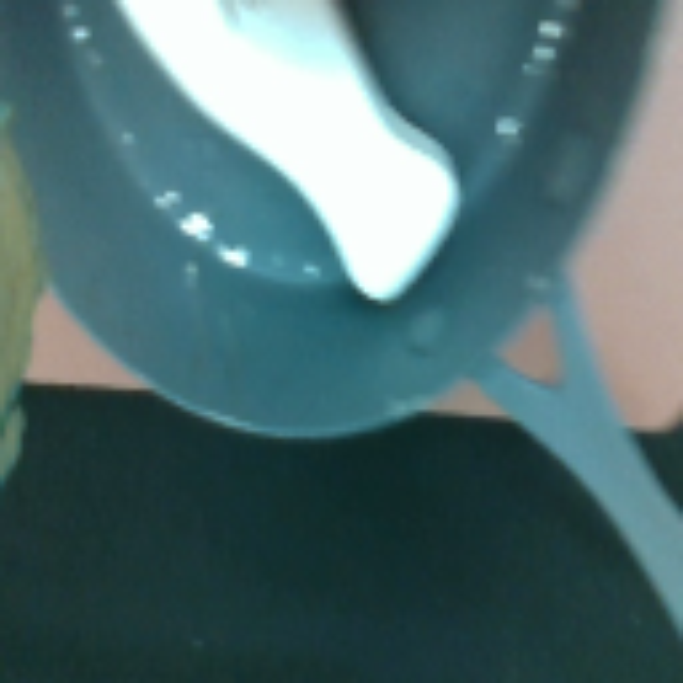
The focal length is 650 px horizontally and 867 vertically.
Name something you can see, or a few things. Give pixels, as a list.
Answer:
- white fish (360,162)
- pan (242,333)

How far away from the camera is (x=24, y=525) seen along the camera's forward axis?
0.23m
